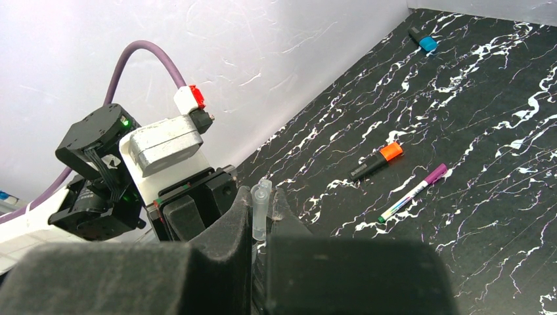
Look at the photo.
1. camera distance: the spot at pixel (479, 132) less than the spot at pixel (370, 103)?
yes
2. At what distance from the camera does the spot at pixel (15, 117) appear? Tell me briefly.
512 mm or so.
3. Could you tell me how far apart the spot at pixel (6, 117) and the spot at pixel (219, 225) really are? Tell me briefly.
Best guess: 632 mm.
4. Roughly how far is the spot at pixel (111, 35) from the spot at pixel (370, 103) in the actual scene? Tell me briefly.
roughly 534 mm
5. Identify the one closer to the camera: the spot at pixel (219, 225) or the spot at pixel (6, 117). Tell me briefly.
the spot at pixel (219, 225)
